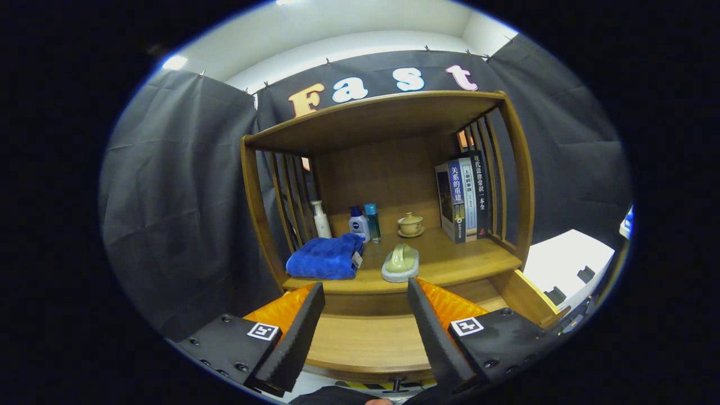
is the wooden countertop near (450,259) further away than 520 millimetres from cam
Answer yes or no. no
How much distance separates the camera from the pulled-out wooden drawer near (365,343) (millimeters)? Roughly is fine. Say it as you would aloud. two hundred eighty millimetres
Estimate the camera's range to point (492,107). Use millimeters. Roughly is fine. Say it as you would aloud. two hundred seventy-six millimetres
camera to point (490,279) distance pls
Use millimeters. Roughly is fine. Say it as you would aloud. three hundred eighty-six millimetres
